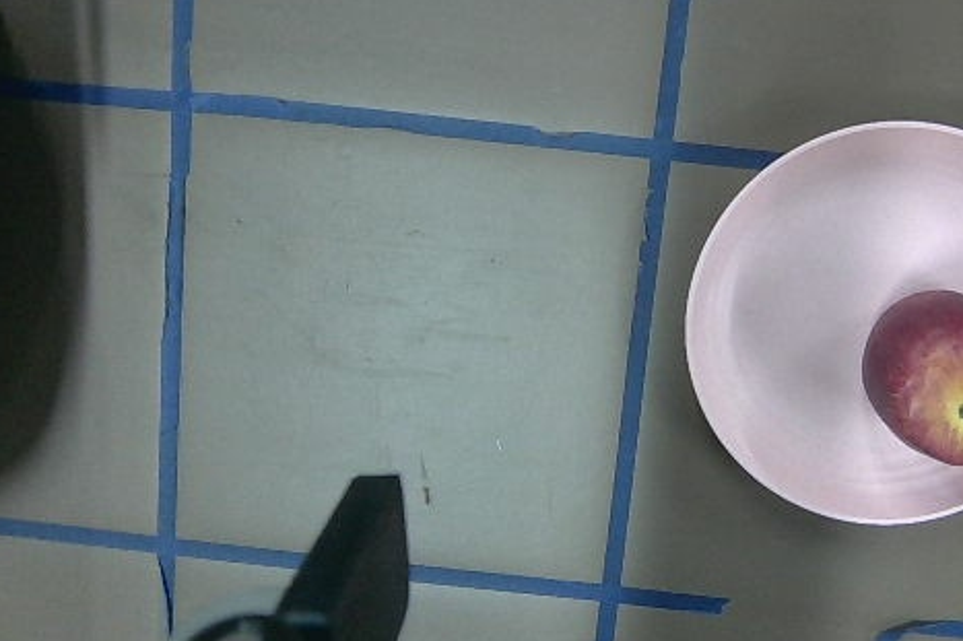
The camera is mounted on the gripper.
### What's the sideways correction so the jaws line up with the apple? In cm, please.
right: 12 cm

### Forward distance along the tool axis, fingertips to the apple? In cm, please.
25 cm

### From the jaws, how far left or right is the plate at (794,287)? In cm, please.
right: 7 cm

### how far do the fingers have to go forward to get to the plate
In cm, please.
32 cm

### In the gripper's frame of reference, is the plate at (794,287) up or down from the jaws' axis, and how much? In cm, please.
down: 4 cm

